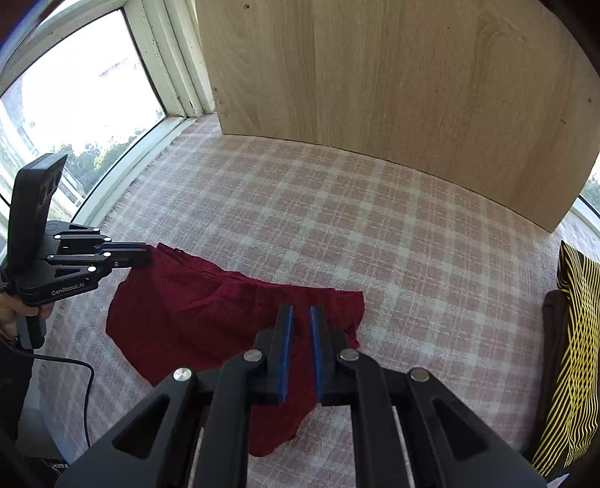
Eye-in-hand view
**Question:** For this image, determine the depth of pixel column 360, row 268. Answer in cm. Just the number.
**Answer:** 20.0

**Question:** For this image, determine the depth of pixel column 383, row 263. Answer in cm. Just the number.
**Answer:** 19.9

**Question:** For this image, determine the depth of pixel column 390, row 62. Answer in cm. Just the number.
**Answer:** 15.8

